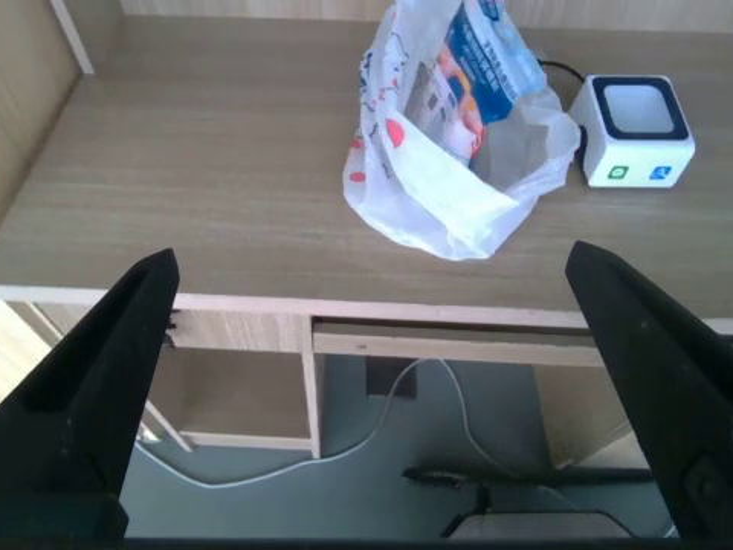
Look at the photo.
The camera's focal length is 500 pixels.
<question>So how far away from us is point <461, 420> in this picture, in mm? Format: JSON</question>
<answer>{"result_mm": 1098}</answer>
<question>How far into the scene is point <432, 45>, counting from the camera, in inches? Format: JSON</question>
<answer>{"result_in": 20}</answer>
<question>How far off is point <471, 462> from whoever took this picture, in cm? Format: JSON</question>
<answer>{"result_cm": 105}</answer>
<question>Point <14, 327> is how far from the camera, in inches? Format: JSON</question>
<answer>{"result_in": 23}</answer>
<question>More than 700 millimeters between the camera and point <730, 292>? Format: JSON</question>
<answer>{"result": false}</answer>
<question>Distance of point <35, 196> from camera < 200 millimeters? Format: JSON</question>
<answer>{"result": false}</answer>
